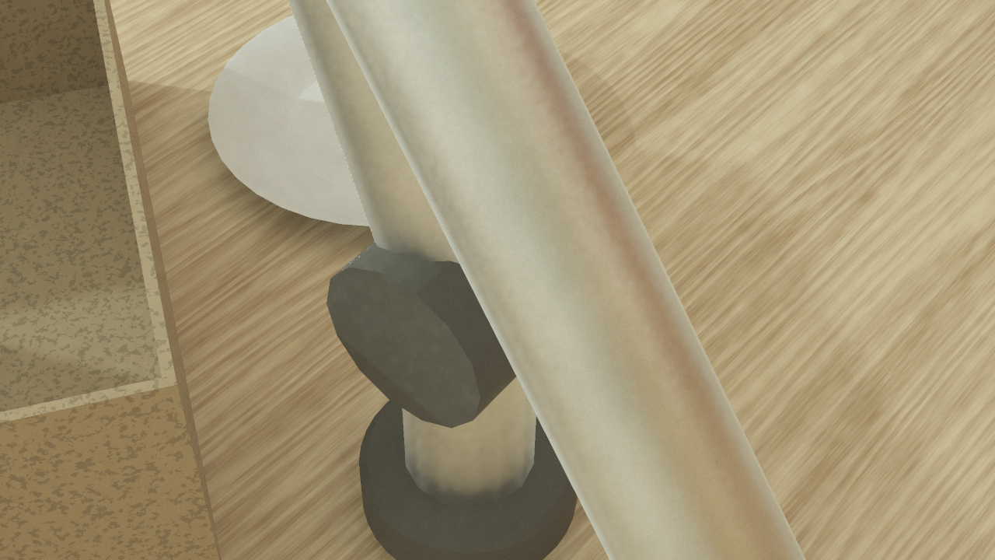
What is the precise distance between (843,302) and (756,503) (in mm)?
343

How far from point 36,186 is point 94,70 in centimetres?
9.5

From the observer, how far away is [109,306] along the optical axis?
2.631 feet

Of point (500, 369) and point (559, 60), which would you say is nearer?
point (559, 60)

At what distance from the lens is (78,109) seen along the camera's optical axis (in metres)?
0.913

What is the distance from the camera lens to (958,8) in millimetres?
1000

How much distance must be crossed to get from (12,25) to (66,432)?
0.407m

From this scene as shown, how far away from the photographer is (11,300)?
31.67 inches

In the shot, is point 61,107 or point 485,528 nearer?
point 485,528

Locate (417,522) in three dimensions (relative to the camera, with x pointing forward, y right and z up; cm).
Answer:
(67.2, -3.7, -11.2)

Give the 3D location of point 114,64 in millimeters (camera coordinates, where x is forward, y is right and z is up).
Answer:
(682, -179, 101)

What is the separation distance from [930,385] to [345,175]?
35.7cm

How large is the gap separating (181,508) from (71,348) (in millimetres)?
205

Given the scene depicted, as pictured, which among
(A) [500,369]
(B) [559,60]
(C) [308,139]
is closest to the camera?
(B) [559,60]

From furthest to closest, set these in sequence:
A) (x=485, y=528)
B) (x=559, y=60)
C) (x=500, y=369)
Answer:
(x=485, y=528) → (x=500, y=369) → (x=559, y=60)

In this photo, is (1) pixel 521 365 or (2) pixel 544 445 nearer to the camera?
(1) pixel 521 365

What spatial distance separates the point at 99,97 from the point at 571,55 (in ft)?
1.002

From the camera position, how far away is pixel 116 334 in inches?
31.06

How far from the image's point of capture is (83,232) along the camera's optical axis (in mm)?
841

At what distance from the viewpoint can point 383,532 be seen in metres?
0.687

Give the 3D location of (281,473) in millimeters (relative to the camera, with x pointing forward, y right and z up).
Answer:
(732, -109, -97)

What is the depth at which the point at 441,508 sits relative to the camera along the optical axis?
678 mm

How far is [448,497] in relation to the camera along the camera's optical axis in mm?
675
